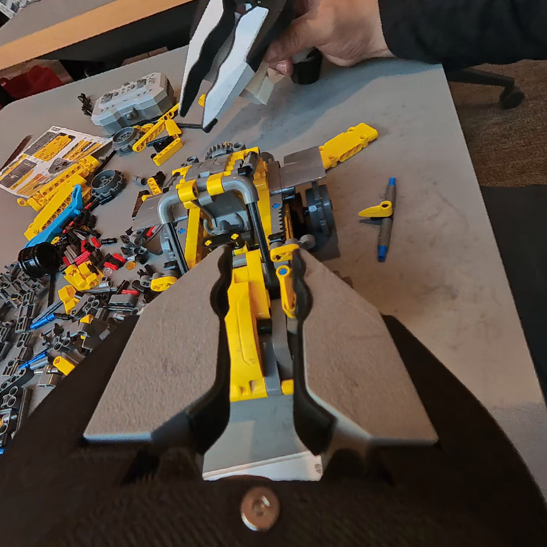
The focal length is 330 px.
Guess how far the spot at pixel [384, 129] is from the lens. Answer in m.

approx. 0.291 meters

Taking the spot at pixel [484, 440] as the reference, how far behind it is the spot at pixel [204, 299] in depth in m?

approx. 0.036 meters

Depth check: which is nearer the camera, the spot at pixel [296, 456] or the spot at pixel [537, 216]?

the spot at pixel [296, 456]

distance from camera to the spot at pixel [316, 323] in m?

approx. 0.091 meters

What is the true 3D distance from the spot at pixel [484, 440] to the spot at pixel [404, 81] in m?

approx. 0.345 meters

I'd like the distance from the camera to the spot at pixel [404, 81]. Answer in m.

approx. 0.320 meters

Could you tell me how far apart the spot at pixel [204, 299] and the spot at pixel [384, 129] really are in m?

approx. 0.261 meters

